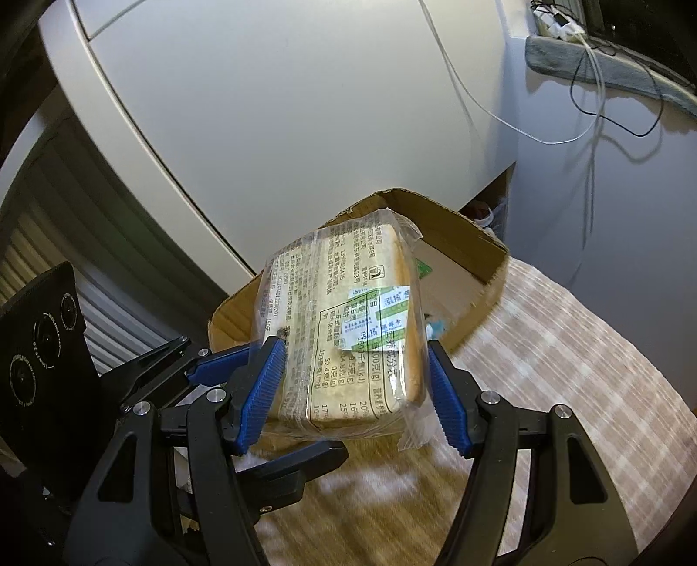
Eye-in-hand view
The cloth-covered desk seen at [566, 348] or the wrapped bread pack seen at [343, 322]: which one is farther away from the camera?
A. the cloth-covered desk
B. the wrapped bread pack
Answer: A
Please report the distance between the lens and the surface at [205, 166].
A. 22.4 centimeters
B. 3.8 centimeters
C. 12.4 centimeters
D. 6.8 centimeters
Answer: A
Camera distance of the surface at [258, 396]?
A. 2.6 centimeters
B. 1.5 centimeters
C. 7.9 centimeters
D. 4.5 centimeters
Answer: C
